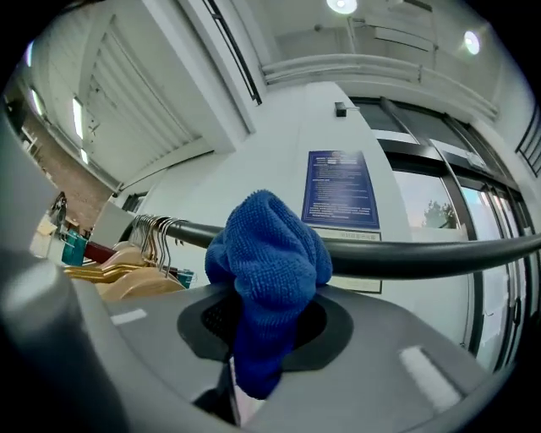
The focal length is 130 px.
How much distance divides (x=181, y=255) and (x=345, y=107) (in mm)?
1507

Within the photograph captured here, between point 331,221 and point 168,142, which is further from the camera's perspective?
point 168,142

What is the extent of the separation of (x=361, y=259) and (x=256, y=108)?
2111 mm

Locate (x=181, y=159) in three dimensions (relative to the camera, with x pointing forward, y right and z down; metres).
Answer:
(1.252, -1.035, -0.644)

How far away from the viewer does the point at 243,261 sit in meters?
0.070

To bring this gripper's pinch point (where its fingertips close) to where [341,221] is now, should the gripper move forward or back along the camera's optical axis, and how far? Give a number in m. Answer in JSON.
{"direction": "forward", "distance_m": 0.334}

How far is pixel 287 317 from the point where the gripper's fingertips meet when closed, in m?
0.046

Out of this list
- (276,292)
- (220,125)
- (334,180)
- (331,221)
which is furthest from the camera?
(220,125)

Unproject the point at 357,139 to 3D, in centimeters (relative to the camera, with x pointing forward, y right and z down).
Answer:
(62.2, 53.6, -46.0)

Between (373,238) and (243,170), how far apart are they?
79.0 cm

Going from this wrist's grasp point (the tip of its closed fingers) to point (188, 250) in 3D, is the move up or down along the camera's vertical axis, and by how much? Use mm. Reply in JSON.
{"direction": "down", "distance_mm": 138}

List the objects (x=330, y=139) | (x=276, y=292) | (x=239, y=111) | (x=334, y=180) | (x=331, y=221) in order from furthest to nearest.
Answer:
(x=239, y=111) > (x=330, y=139) > (x=334, y=180) > (x=331, y=221) > (x=276, y=292)

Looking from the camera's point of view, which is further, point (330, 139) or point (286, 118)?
point (286, 118)

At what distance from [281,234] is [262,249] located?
14 millimetres

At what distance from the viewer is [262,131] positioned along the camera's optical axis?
1036 mm

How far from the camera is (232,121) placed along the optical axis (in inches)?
36.22

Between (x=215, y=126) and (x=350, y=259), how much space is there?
3.672 feet

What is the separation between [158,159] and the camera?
155.5 cm

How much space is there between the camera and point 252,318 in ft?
0.230

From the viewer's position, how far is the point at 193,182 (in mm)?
985

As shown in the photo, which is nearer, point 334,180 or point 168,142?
point 334,180

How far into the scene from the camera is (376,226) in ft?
1.266

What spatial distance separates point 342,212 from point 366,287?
277 mm

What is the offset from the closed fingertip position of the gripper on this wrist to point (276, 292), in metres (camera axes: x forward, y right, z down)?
(-0.044, 0.011, -0.011)

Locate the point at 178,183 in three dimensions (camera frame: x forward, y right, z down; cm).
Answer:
(108.8, -89.9, -31.0)

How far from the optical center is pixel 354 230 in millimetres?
409

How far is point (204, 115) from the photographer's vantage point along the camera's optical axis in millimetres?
736
